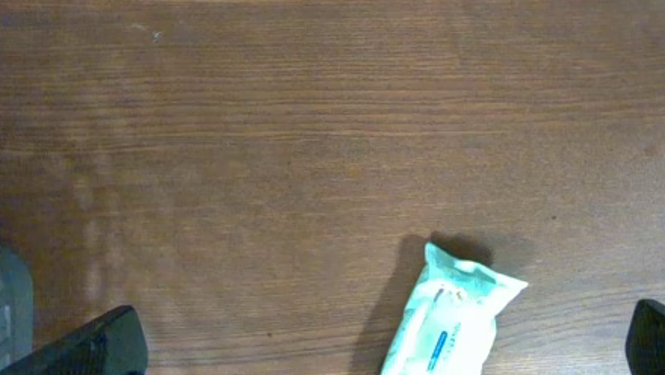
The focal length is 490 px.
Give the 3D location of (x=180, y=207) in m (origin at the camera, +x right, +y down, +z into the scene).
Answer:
(-0.110, 0.014, 0.378)

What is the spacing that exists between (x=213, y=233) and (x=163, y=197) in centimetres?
4.5

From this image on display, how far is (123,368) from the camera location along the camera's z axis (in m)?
0.095

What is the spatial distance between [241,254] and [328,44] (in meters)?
0.170

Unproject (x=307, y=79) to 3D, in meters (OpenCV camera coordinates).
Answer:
(-0.018, -0.081, 0.368)

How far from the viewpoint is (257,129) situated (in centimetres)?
37.2

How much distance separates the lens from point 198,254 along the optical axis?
380 millimetres

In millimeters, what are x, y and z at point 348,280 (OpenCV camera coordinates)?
(13, 70, 378)

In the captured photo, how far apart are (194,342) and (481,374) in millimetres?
220

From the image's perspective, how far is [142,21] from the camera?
36.9 cm

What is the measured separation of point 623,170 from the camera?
14.31 inches

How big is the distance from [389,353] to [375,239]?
3.27 inches

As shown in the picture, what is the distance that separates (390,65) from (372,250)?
0.140 metres

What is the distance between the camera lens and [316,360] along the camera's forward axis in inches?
15.08

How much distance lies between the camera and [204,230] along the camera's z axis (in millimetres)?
379

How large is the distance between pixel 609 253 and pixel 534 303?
73mm

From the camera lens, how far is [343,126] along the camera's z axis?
0.369 metres

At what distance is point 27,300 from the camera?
37.6 centimetres
